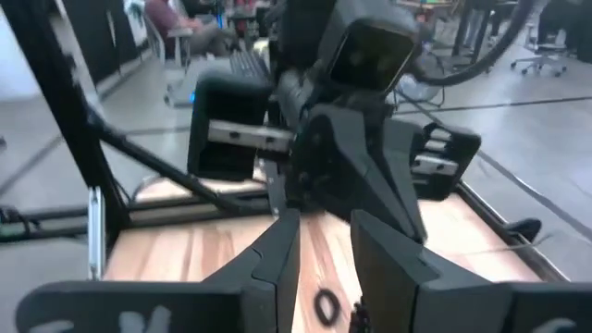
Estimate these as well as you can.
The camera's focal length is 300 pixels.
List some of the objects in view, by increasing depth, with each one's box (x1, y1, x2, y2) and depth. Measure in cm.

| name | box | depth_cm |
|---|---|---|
| black plastic part | [187, 71, 273, 181] | 15.7 |
| black plastic part | [414, 123, 481, 201] | 20.0 |
| black rubber ring | [314, 289, 341, 327] | 43.5 |
| black plastic part | [504, 218, 542, 242] | 54.8 |
| gray office chair | [511, 23, 568, 77] | 430.5 |

